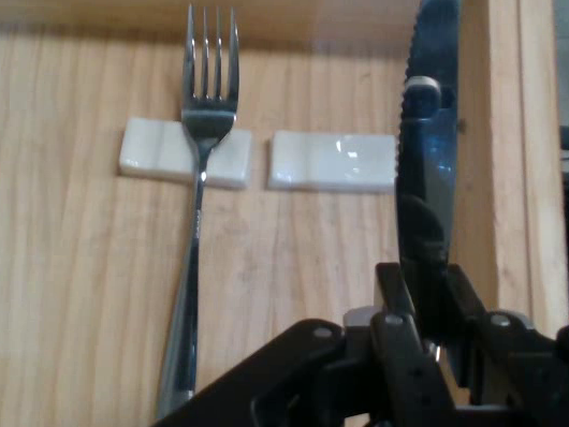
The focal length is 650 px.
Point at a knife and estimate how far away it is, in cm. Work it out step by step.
Position in the image: (426, 149)
Endpoints: (400, 134), (456, 137)
Span in the image = sqrt((456 - 400)^2 + (137 - 134)^2) = 56 px
Real span: about 1.5 cm
Distance = focal length * real span / span in the image = 650 * 1.5 / 56 = 17.4 cm
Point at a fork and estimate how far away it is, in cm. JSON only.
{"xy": [207, 115], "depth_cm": 38.0}
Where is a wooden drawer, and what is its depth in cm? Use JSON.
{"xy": [71, 24], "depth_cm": 41.2}
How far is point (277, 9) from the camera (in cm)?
38.2
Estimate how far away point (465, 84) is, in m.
0.364
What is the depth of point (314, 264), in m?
0.385
